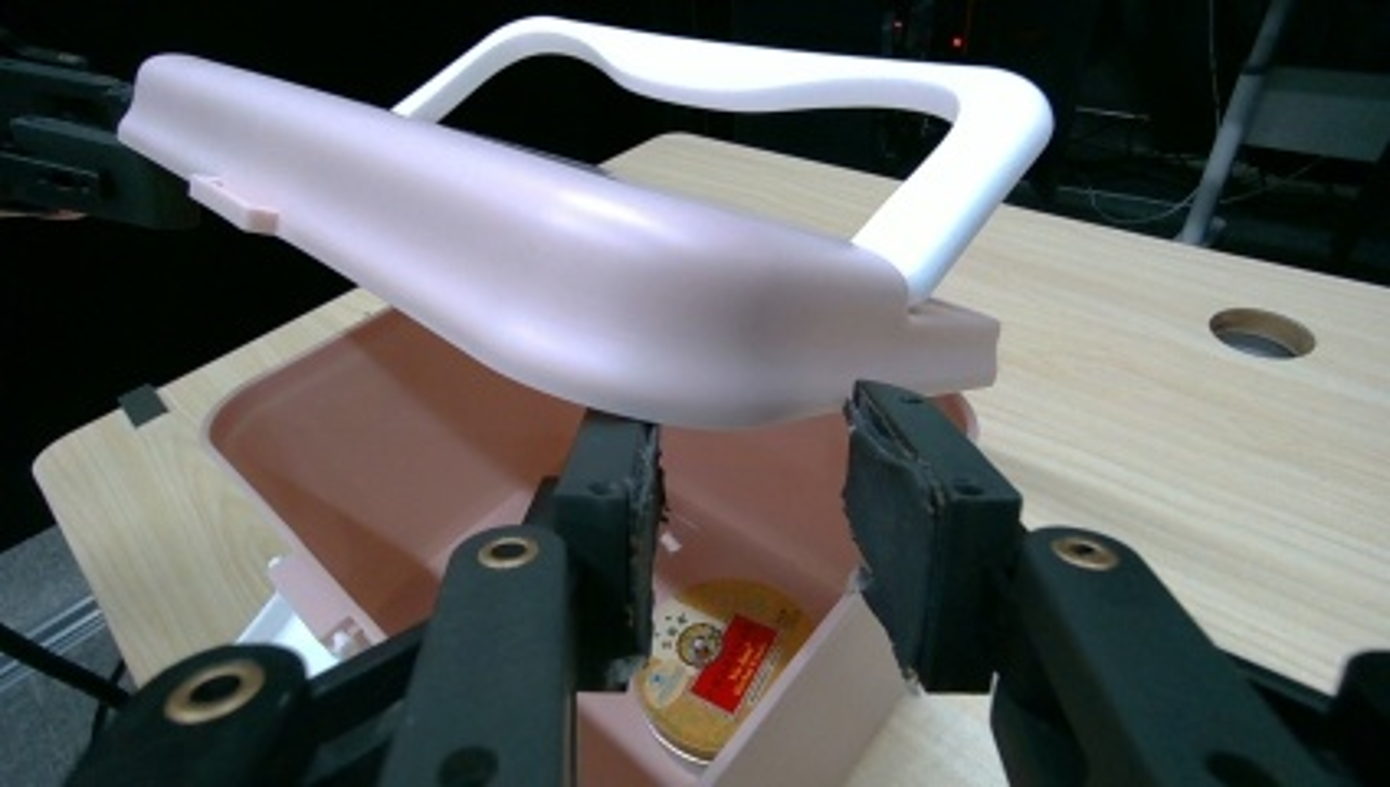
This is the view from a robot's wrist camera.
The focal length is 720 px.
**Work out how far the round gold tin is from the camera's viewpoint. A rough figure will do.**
264 mm

